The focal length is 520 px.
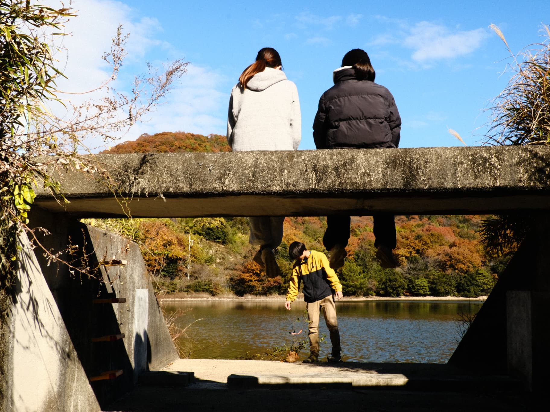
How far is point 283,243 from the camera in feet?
76.2

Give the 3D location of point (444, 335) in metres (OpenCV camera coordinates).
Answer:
(3.14, 2.41, 9.51)

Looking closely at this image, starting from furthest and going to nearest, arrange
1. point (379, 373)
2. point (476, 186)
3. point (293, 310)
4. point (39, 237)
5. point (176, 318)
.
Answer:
point (293, 310) → point (176, 318) → point (379, 373) → point (39, 237) → point (476, 186)

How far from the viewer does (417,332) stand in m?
9.82

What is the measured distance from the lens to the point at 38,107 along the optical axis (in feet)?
9.09

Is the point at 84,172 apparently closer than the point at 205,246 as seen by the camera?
Yes

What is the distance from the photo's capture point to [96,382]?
425cm

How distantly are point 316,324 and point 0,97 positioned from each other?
194 inches

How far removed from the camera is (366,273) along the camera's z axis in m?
19.9

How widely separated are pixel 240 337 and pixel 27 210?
7.04m

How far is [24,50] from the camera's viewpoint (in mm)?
2640

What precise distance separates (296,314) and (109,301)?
9883mm

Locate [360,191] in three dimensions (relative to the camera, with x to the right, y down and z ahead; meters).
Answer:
(0.46, -0.08, 2.78)

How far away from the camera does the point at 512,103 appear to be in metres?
4.69

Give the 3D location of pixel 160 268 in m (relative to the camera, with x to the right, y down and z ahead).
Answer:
(-1.82, 0.99, 8.29)

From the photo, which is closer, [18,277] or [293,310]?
[18,277]

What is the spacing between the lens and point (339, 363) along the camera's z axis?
252 inches

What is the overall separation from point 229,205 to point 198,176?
1.77 ft

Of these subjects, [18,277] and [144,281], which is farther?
[144,281]

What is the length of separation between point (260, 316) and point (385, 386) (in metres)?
7.80

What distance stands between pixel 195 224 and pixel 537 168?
903 inches

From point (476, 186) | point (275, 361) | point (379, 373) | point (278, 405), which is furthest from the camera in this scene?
point (275, 361)

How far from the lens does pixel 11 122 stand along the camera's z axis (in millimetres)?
2744
